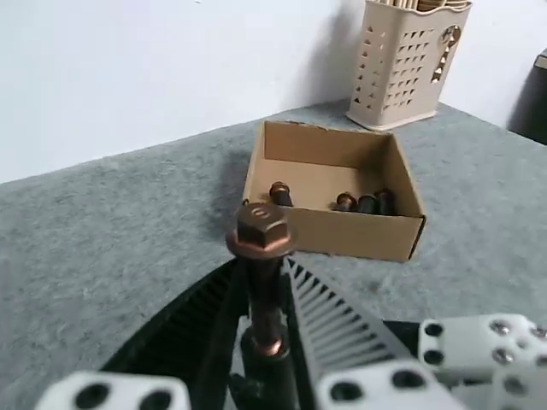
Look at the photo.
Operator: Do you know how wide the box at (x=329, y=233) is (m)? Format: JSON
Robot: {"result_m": 0.153}
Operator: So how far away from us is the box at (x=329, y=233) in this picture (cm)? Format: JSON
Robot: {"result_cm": 32.9}
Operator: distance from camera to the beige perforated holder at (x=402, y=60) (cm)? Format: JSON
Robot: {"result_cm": 47.2}
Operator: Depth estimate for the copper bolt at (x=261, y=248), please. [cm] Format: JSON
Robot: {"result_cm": 11.5}
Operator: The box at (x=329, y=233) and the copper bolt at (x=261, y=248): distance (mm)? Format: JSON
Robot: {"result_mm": 220}
